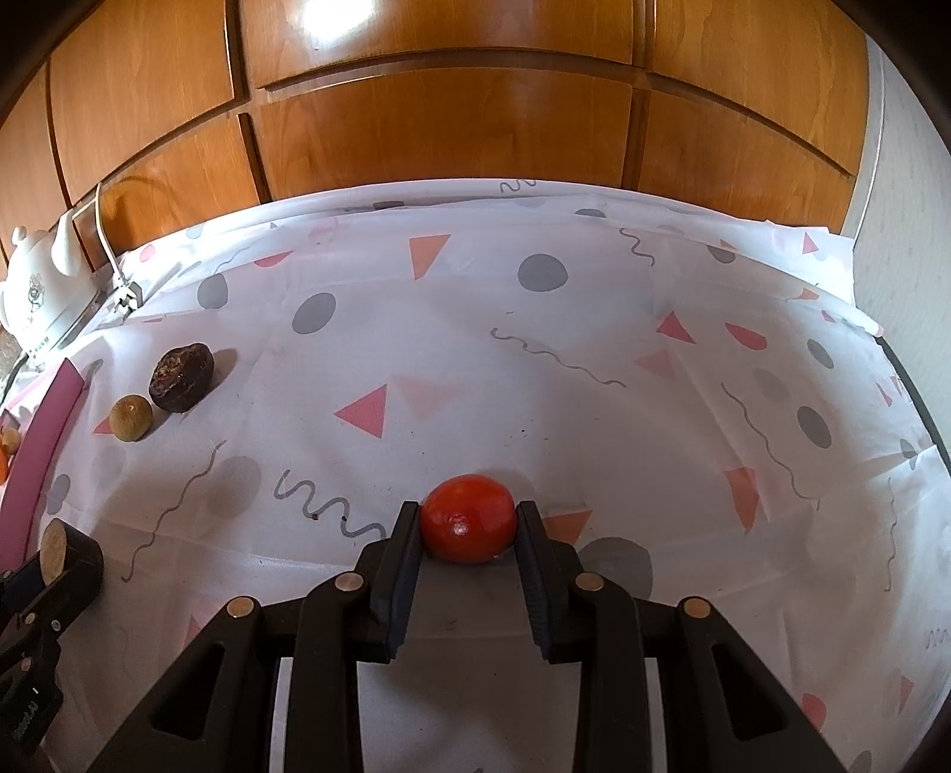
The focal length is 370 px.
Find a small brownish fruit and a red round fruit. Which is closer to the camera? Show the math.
Small brownish fruit: at (179, 382), depth ≈ 14.6 cm
Red round fruit: at (467, 516), depth ≈ 10.5 cm
Depths: 10.5 < 14.6
Answer: red round fruit
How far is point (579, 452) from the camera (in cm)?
13.8
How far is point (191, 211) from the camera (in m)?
0.29
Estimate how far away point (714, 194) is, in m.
0.28
